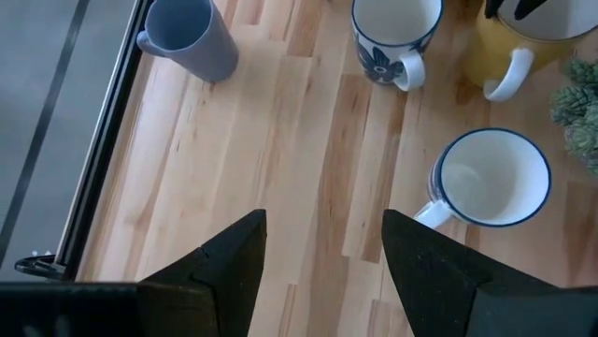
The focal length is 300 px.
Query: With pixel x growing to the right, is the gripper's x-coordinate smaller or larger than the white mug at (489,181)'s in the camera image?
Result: Smaller.
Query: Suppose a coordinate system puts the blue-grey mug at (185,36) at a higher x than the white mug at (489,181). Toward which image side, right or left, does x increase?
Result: Left.
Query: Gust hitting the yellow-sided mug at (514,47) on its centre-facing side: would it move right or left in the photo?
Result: Right.
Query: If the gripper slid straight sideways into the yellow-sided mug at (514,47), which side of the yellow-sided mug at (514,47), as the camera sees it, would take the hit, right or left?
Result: Left.
